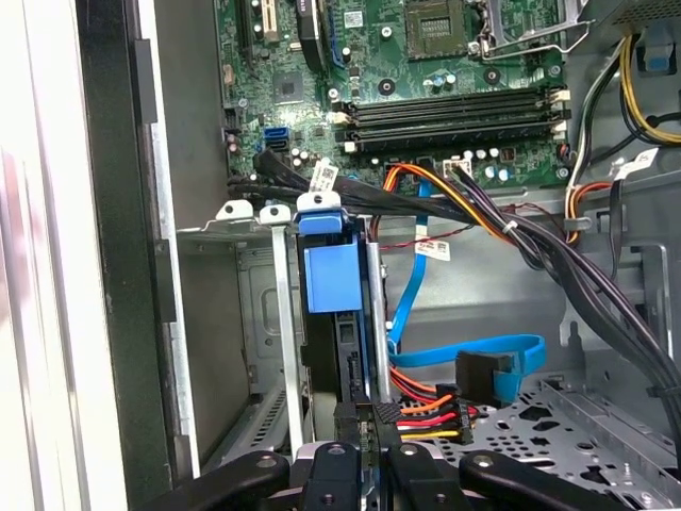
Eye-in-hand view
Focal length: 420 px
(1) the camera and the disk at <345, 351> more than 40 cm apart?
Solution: no
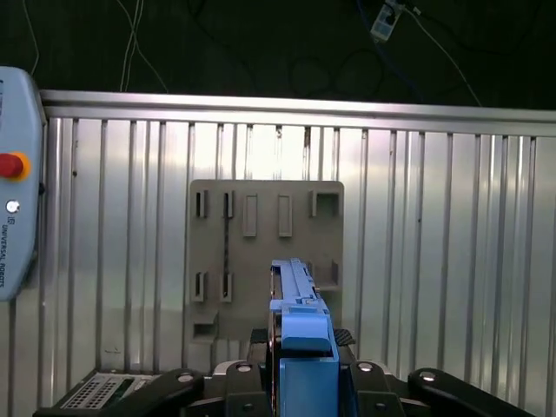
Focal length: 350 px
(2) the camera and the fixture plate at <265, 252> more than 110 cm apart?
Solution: no
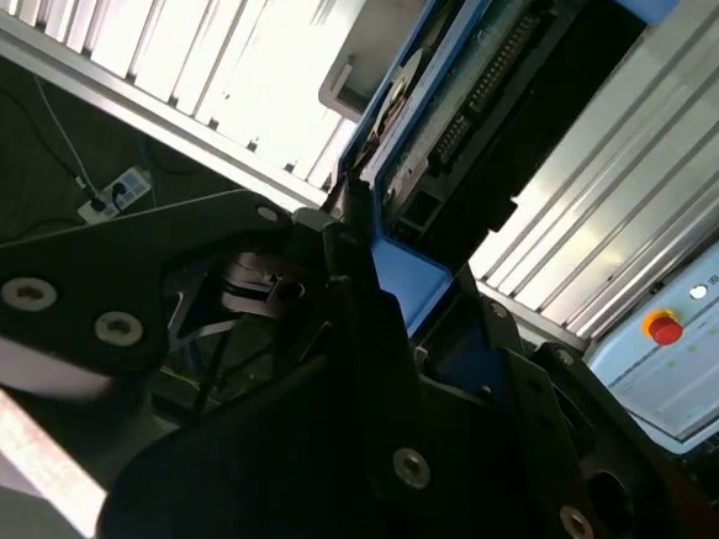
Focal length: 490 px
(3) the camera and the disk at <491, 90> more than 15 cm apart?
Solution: no
